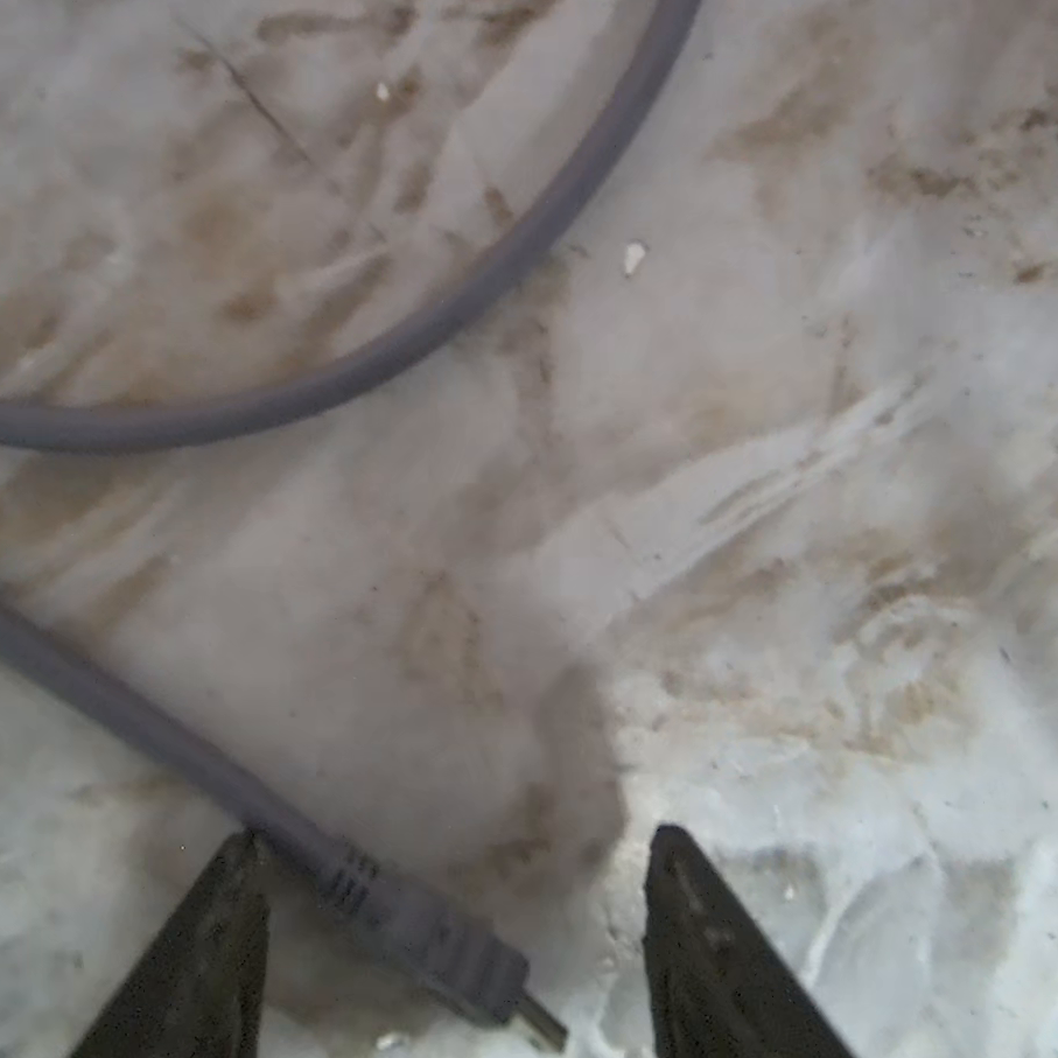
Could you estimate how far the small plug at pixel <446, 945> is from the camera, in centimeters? It's about 9.9 cm away.
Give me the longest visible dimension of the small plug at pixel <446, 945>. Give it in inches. It measures roughly 1.5 in.
